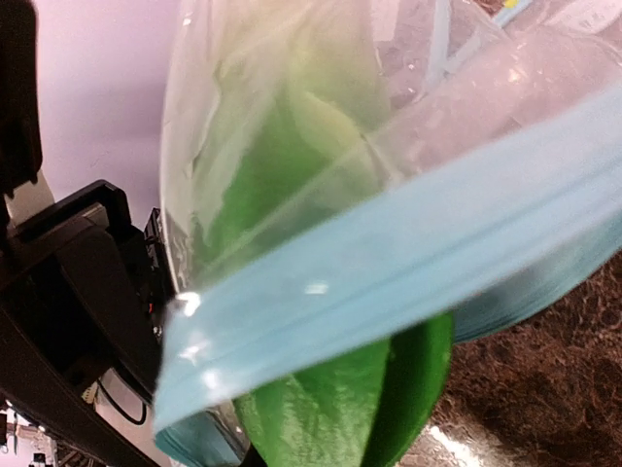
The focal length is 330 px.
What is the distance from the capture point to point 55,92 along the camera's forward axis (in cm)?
42.4

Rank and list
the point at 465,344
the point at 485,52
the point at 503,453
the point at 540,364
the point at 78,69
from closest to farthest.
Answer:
1. the point at 503,453
2. the point at 540,364
3. the point at 465,344
4. the point at 485,52
5. the point at 78,69

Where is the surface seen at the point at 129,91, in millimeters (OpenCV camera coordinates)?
(-298, -245, 487)

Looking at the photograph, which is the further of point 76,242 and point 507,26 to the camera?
point 507,26

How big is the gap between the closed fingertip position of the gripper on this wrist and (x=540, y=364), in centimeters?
10.0

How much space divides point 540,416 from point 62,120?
2.236 feet

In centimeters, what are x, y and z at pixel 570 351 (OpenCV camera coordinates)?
(10.9, 4.8, 9.8)

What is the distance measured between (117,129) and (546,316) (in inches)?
24.55

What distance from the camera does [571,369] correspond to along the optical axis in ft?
0.314

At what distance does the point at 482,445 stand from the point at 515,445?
0.47 inches

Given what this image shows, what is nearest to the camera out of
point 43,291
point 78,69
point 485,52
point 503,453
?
point 503,453

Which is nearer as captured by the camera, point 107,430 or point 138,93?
point 107,430

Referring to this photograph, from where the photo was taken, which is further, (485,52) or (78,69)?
(78,69)

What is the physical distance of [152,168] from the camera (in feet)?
1.877

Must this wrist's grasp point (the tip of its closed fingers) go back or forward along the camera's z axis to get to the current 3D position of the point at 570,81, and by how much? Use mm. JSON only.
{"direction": "forward", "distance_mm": 27}

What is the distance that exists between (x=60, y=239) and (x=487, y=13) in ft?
0.861

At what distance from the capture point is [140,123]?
20.51 inches

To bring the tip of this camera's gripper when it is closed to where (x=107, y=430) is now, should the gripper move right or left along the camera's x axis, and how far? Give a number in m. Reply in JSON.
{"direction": "left", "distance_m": 0.048}

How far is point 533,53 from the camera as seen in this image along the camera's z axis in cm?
13.9

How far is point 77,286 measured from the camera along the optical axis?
0.270 ft

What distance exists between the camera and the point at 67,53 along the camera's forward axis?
404mm

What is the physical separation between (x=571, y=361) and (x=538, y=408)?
2.3cm

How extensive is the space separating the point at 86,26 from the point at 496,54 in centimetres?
58.5

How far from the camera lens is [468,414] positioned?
7.3cm

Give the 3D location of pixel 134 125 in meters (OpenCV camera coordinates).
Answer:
(-0.297, -0.193, 0.518)

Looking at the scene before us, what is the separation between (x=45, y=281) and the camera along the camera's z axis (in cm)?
8.0

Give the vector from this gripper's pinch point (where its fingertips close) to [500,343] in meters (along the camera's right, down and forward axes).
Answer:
(0.087, -0.004, 0.030)
